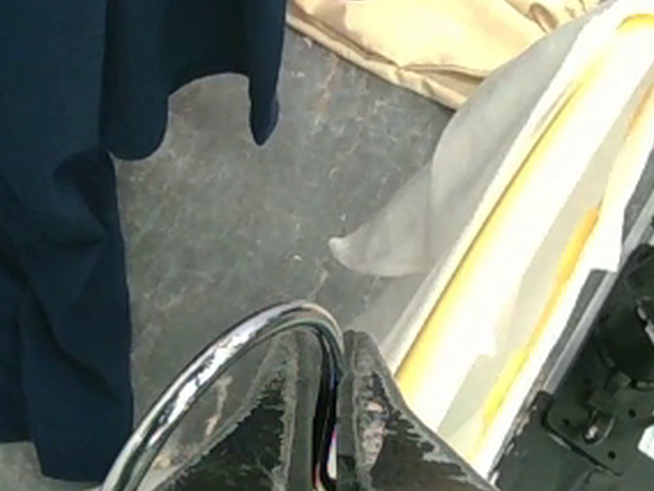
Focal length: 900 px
[request] I'm trying to figure out if the spot at (84, 49) or the spot at (643, 413) is closer to the camera. Which?
[reply] The spot at (84, 49).
[request] Tell which is farther away: the spot at (445, 337) or the spot at (35, 206).
[reply] The spot at (35, 206).
[request] Which one is more distant from the lens: the spot at (127, 227) or the spot at (415, 321)?
[reply] The spot at (127, 227).
[request] How far is the spot at (127, 227) from the spot at (415, 321)? (in centimetres) Roughly is fine. Don't use digits.
[reply] Fifty-one centimetres.
[request] From the camera, how far is the spot at (618, 330)? (in centimetres) Roughly is fine. Don't use digits.
[reply] Sixty-six centimetres.
